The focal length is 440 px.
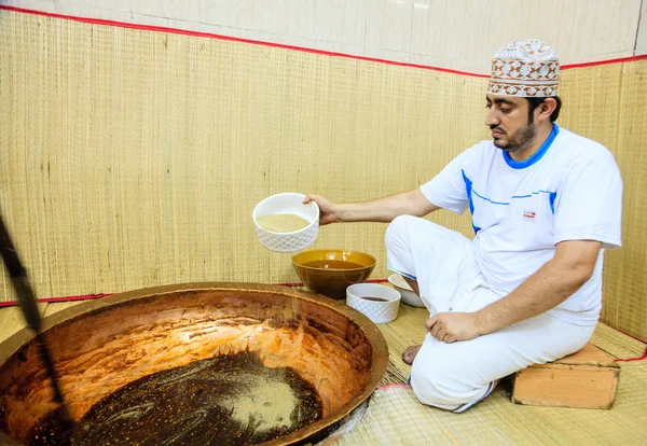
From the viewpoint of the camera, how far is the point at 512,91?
1.40 meters

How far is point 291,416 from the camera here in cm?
138

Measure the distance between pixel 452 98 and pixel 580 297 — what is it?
1.58 meters

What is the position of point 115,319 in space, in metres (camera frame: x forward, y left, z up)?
(1.60, 0.76, -0.35)

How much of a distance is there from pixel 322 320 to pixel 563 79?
179cm

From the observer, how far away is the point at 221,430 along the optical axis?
130 centimetres

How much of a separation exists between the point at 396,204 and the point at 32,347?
56.5 inches

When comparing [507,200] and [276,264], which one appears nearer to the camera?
[507,200]

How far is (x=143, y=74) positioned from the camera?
201cm

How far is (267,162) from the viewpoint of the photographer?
228 centimetres

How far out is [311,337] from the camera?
170cm

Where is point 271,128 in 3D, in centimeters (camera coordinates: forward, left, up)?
(225, 27, 49)

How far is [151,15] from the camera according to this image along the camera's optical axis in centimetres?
210

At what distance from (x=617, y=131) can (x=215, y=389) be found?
206 cm

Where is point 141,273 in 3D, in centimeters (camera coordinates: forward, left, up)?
(217, 90, -25)

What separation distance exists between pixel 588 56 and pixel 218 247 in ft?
8.86

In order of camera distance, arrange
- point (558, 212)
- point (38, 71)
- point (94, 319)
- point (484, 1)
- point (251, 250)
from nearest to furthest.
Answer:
point (558, 212), point (94, 319), point (38, 71), point (251, 250), point (484, 1)

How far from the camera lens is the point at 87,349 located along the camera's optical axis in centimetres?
153

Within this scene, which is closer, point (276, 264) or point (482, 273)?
point (482, 273)

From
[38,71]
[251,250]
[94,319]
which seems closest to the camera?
[94,319]

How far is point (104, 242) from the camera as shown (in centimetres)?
208

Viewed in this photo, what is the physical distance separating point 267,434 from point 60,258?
137cm

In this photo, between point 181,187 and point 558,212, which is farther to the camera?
point 181,187
